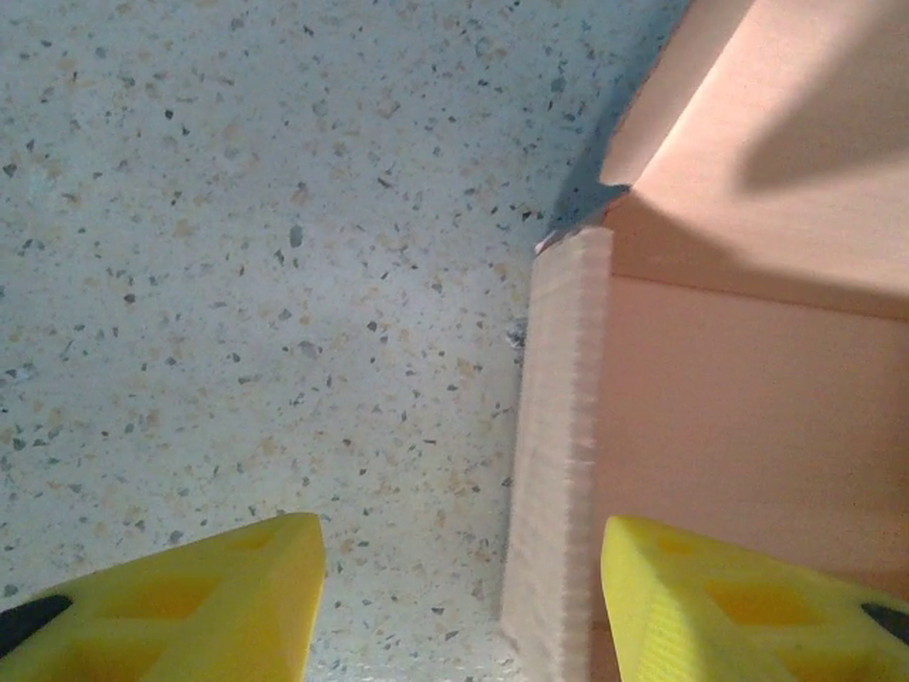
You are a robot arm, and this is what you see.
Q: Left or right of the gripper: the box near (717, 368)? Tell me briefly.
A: The box is positioned to the gripper's right.
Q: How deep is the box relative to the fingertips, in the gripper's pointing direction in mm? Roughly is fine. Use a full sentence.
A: The remaining forward travel before the fingers are even with the box is 77 mm.
